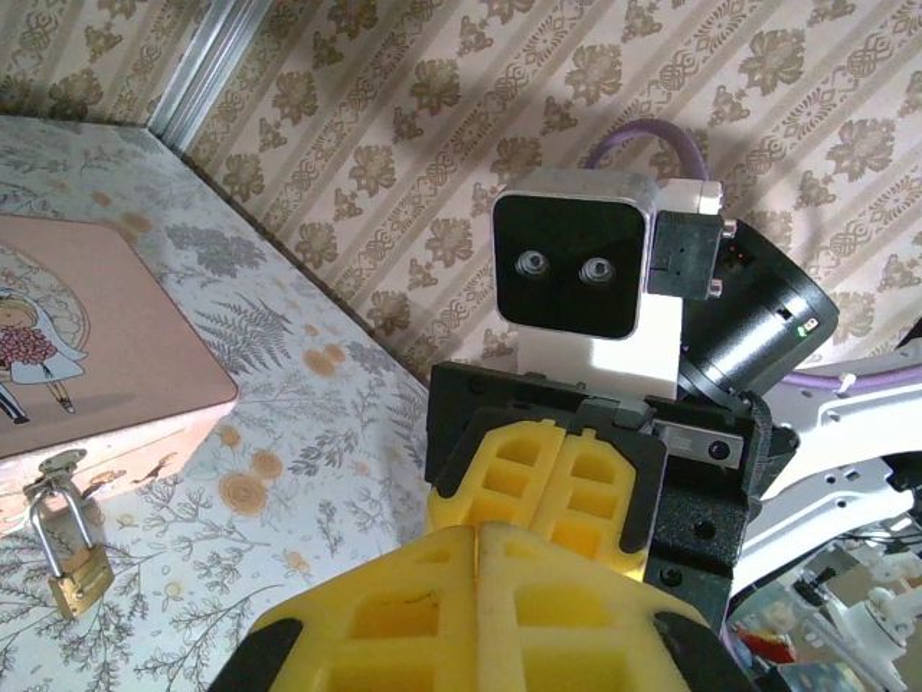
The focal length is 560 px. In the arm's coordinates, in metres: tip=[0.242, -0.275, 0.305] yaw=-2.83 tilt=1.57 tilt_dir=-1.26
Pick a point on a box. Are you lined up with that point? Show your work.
Box: pixel (110, 381)
Spot straight below the gripper: below the image
Gap right in the image: about -0.111 m
Gap up in the image: about 0.211 m
Image right, in the arm's axes = (cos(yaw), sin(yaw)) = (cos(-2.83), sin(-2.83)) = (-0.952, -0.307)
Image up, in the arm's axes = (-sin(yaw), cos(yaw)) = (0.307, -0.952)
Move = gap right * image right + gap up * image up = -0.111 * (-0.952, -0.307) + 0.211 * (0.307, -0.952) = (0.170, -0.167) m
Target = tip + move = (0.242, -0.275) + (0.170, -0.167) = (0.412, -0.442) m
Distance to move = sqrt(0.170^2 + (-0.167)^2) = 0.238 m
Lined up (within 0.02 m)? 0.238 >= 0.02, so no
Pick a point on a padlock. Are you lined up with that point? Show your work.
Padlock: pixel (78, 580)
Spot straight below the gripper: below the image
Gap right in the image: about -0.061 m
Gap up in the image: about 0.144 m
Image right, in the arm's axes = (cos(yaw), sin(yaw)) = (cos(-2.83), sin(-2.83)) = (-0.952, -0.307)
Image up, in the arm's axes = (-sin(yaw), cos(yaw)) = (0.307, -0.952)
Move = gap right * image right + gap up * image up = -0.061 * (-0.952, -0.307) + 0.144 * (0.307, -0.952) = (0.102, -0.118) m
Target = tip + move = (0.242, -0.275) + (0.102, -0.118) = (0.344, -0.393) m
Distance to move = sqrt(0.102^2 + (-0.118)^2) = 0.156 m
Lined up (within 0.02 m)? 0.156 >= 0.02, so no
